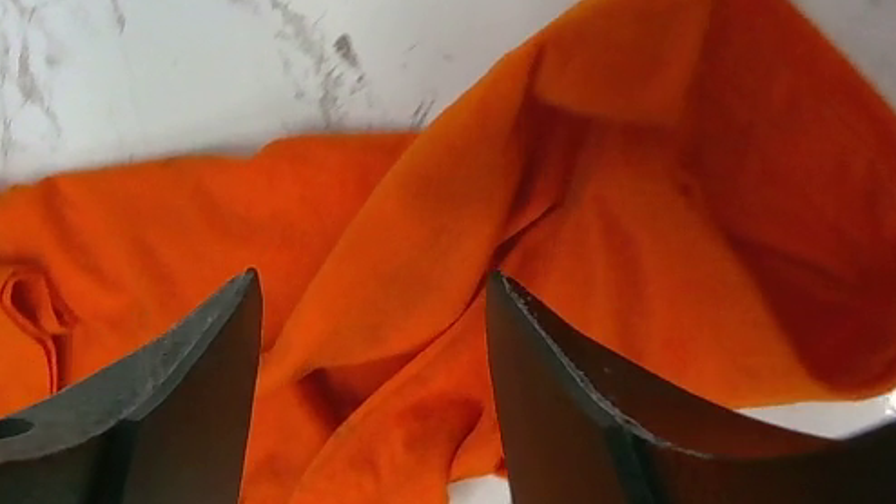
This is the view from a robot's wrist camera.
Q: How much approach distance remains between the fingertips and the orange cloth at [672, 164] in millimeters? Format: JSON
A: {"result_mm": 62}
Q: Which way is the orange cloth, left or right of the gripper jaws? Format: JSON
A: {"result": "right"}
